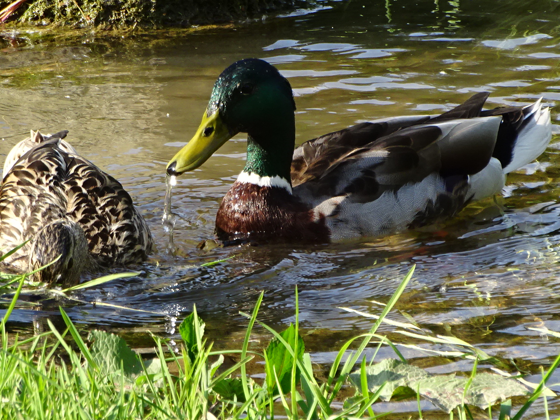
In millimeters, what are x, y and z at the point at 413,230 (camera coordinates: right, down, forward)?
(791, 121, 10737)

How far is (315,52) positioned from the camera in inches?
604

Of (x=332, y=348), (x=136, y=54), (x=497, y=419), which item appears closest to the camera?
(x=497, y=419)

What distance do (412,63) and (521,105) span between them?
2.08 meters

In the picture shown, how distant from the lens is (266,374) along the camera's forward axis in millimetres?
5035

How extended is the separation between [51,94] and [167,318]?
617 centimetres

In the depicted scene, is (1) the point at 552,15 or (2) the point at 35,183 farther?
(1) the point at 552,15

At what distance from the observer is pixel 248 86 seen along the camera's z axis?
1038 cm

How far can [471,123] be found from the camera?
11127 mm

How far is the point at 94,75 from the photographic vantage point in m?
14.5

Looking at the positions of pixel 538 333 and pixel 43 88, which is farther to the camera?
pixel 43 88

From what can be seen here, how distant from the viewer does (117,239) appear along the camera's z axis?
9.51 m

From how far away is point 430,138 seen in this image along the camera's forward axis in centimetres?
1087

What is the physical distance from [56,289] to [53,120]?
5202 millimetres

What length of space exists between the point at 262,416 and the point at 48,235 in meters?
3.78

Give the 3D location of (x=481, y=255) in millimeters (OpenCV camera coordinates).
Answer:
(1063, 241, 9554)

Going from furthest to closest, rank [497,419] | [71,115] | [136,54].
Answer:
[136,54], [71,115], [497,419]

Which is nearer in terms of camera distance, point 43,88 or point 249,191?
point 249,191

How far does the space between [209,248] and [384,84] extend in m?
4.13

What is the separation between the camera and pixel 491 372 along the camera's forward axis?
252 inches

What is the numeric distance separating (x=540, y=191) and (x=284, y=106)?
1.76 metres

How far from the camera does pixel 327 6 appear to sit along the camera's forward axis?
17944 millimetres

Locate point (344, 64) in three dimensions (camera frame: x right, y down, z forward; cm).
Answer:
(52, -118, 1470)
